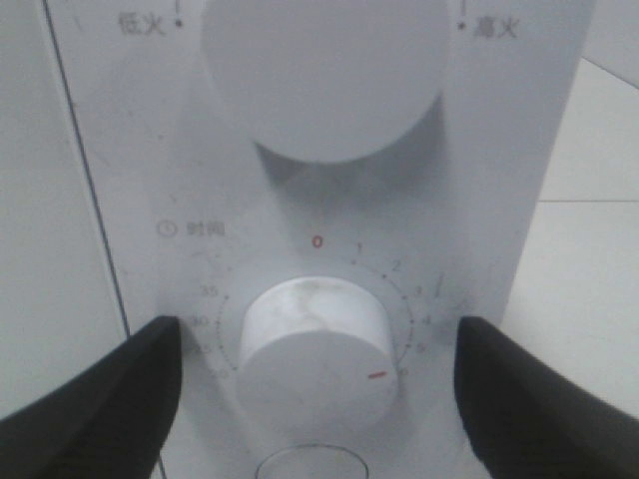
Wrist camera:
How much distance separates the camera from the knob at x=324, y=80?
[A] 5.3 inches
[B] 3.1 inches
B
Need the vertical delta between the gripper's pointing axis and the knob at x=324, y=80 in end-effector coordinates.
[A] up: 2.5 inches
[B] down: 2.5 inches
A
